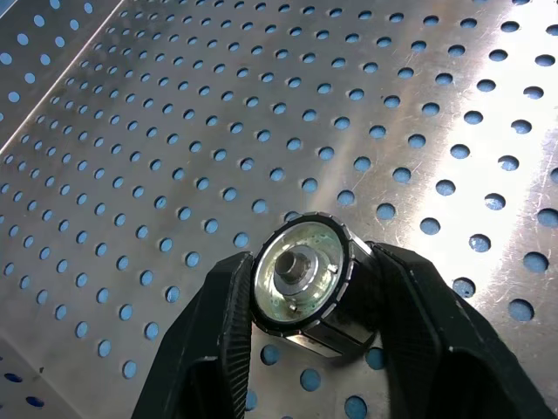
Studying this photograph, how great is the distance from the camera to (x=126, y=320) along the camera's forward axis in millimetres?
138

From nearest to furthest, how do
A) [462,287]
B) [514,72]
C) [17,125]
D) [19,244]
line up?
[462,287] < [514,72] < [19,244] < [17,125]

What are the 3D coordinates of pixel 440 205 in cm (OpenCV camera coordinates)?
(5.5, -0.3, 11.6)

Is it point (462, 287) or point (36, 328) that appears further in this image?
point (36, 328)

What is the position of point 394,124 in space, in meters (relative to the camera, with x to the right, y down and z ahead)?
(0.046, -0.036, 0.137)

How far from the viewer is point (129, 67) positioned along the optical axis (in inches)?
8.38

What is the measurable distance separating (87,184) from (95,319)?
0.075m

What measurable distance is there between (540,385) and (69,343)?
16.5 cm

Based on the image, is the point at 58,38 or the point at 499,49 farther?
the point at 58,38

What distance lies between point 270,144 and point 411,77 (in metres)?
0.066

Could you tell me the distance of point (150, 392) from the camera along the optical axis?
0.197 feet

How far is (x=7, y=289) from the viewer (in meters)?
0.166

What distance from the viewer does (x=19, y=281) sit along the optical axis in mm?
166

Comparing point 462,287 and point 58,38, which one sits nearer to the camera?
point 462,287

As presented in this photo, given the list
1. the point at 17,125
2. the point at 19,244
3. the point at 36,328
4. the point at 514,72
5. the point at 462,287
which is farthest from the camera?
the point at 17,125

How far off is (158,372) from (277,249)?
0.177ft

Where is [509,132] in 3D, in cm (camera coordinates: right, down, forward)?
(8.2, -2.9, 12.1)

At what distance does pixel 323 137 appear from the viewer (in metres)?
0.145

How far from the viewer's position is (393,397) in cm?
9.6

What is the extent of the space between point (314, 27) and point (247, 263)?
0.136m

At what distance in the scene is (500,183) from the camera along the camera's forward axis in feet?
0.374

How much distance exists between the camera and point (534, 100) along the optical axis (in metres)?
0.123
